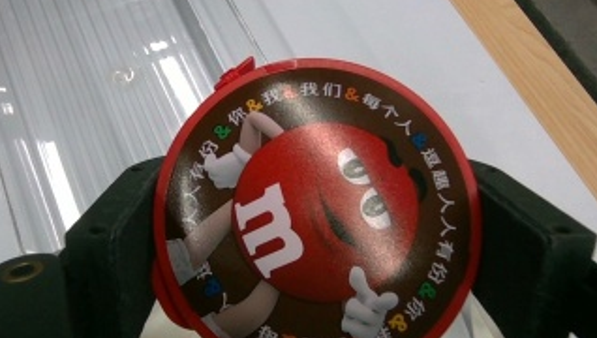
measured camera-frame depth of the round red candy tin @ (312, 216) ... 8 centimeters.
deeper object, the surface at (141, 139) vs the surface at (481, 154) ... The surface at (481, 154).
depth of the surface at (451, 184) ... 8 centimeters.
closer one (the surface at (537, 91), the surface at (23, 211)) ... The surface at (23, 211).
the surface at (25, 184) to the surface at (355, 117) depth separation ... 18 centimeters.
